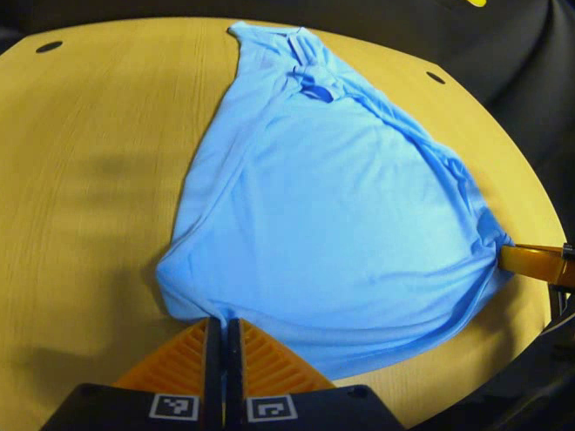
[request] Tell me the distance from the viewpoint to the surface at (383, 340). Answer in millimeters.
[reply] It's roughly 168 mm from the lens.
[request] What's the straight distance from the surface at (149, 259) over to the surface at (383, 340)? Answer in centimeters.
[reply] Estimated: 17.0 cm.
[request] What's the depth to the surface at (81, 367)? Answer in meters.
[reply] The surface at (81, 367) sits about 0.106 m away.
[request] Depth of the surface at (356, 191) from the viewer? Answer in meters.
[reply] The camera is 0.234 m from the surface at (356, 191).
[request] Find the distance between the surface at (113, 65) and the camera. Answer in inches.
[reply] It's roughly 10.2 in from the lens.
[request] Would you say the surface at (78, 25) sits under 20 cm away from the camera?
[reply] No
